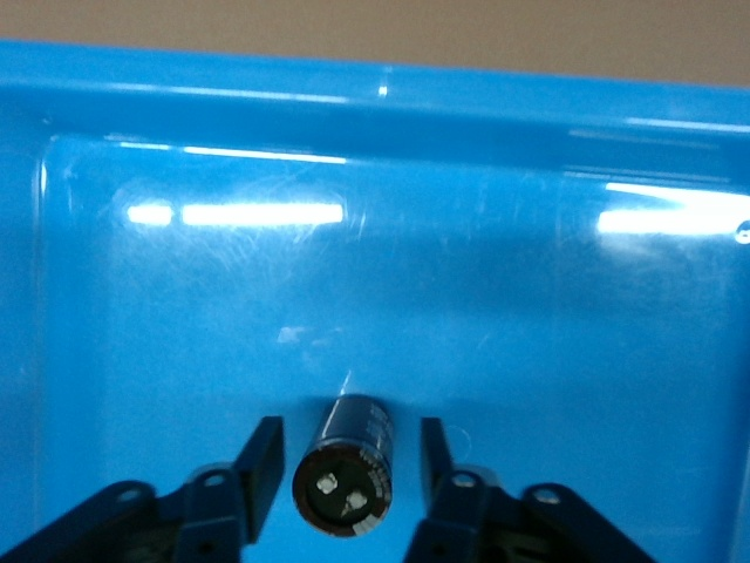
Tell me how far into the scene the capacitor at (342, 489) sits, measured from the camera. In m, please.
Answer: 0.130 m
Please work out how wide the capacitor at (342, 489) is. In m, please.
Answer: 0.026 m
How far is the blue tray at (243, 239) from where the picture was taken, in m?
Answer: 0.175 m
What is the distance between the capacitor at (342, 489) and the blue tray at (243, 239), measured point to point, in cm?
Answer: 9.8 cm
